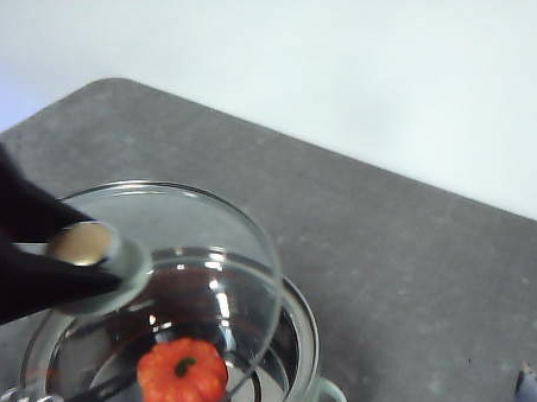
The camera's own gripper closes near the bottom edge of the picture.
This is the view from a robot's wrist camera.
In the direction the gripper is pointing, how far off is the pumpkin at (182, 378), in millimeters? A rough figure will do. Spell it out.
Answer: Two hundred eighty millimetres
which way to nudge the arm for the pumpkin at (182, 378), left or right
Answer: Left
